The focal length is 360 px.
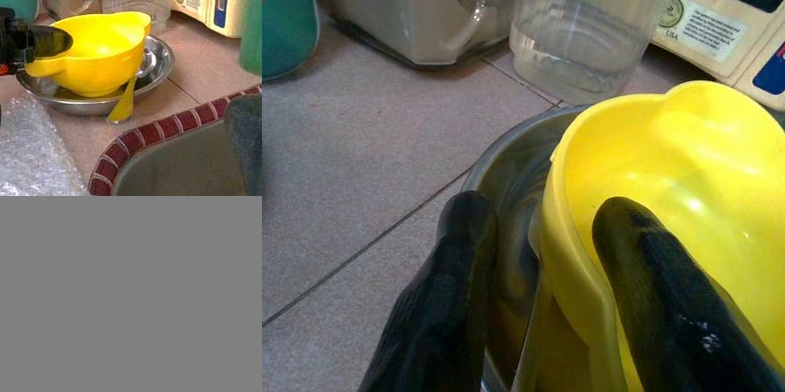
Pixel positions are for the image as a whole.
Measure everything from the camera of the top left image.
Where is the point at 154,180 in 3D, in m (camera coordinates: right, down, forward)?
(0.020, 0.074, 0.324)

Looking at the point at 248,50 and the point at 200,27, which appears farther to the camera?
the point at 200,27

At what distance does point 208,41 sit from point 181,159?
0.17 metres

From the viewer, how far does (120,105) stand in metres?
0.31

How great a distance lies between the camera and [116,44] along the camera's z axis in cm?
36.9

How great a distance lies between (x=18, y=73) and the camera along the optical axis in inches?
13.12

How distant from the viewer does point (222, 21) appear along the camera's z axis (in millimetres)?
407

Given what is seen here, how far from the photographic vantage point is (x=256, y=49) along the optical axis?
1.207 ft

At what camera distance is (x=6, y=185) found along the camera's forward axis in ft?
0.79

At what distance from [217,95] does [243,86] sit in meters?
0.03

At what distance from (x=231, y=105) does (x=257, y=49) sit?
0.945ft

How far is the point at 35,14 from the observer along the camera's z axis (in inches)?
20.62

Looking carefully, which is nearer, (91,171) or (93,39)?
(91,171)

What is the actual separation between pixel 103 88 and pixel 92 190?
10.2 centimetres

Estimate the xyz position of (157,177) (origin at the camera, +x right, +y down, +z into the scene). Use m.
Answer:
(0.023, 0.072, 0.326)

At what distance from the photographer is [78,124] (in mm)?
318

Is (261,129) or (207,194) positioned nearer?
(261,129)
